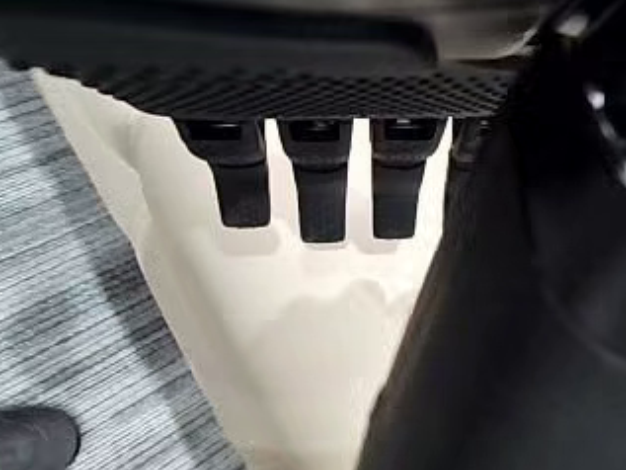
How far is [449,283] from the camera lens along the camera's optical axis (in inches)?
2.74

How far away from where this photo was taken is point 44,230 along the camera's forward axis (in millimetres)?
604

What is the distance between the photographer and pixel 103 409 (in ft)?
1.959

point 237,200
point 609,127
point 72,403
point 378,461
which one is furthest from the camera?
point 72,403

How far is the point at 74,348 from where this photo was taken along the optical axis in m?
0.597

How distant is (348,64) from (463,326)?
32mm

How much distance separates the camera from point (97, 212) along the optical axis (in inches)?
24.35

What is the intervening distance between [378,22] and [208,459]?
616 mm

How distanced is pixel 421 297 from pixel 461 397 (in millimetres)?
15

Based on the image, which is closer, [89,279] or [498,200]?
[498,200]

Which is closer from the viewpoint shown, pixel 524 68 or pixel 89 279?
pixel 524 68

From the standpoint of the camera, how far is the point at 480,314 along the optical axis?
63mm

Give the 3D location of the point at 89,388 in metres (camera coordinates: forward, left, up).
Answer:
(0.597, 0.203, -0.139)

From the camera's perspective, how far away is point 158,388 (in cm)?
61.1

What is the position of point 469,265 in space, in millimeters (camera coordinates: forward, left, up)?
(65, -17, -3)

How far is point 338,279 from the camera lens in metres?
0.238

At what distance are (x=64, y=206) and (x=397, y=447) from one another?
1.937ft
